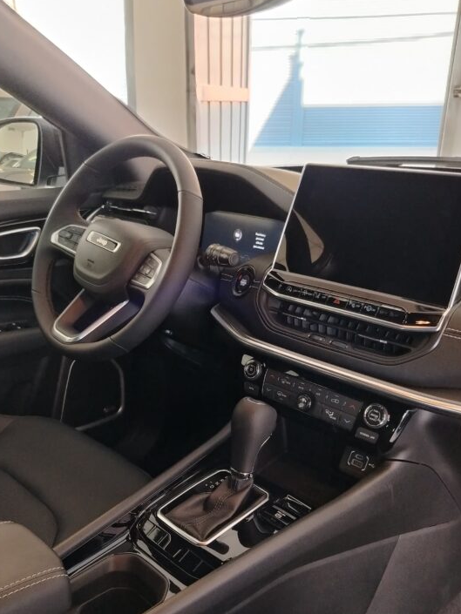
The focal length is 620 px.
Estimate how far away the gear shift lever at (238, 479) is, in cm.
75.2
